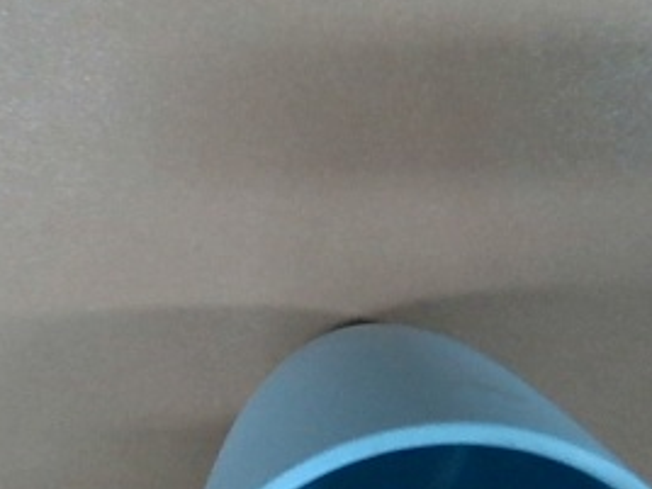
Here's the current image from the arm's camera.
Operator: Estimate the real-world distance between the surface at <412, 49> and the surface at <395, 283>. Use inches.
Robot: 2.0 inches
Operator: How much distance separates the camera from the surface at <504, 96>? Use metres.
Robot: 0.211 metres
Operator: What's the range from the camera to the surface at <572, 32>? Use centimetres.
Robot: 21.0 centimetres
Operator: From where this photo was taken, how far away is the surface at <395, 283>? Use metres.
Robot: 0.216 metres
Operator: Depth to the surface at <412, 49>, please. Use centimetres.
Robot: 20.8 centimetres
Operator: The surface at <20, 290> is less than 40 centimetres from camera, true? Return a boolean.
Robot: true
